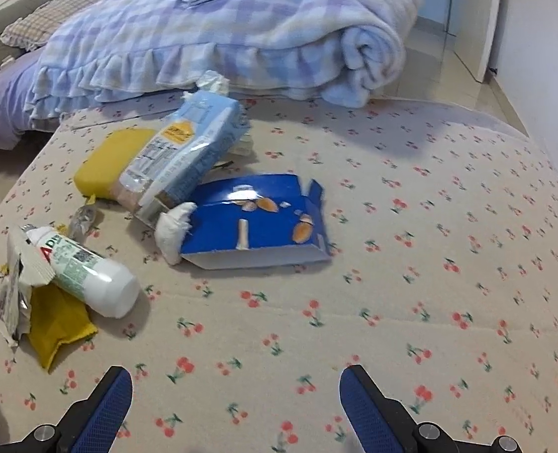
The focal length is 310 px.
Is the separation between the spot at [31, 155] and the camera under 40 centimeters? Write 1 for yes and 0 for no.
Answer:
0
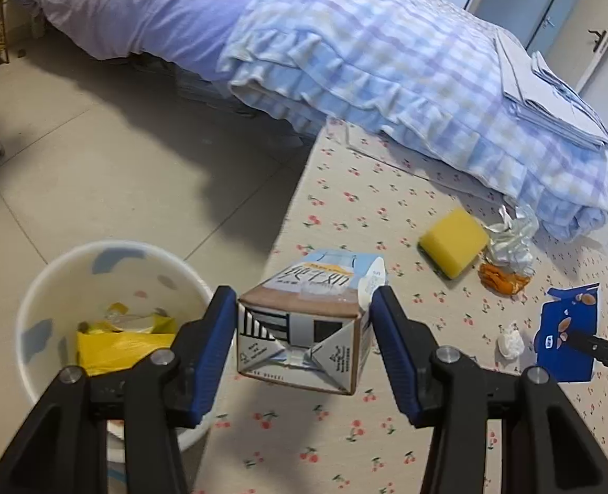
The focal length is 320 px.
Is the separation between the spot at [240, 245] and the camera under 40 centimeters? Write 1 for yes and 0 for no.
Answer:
0
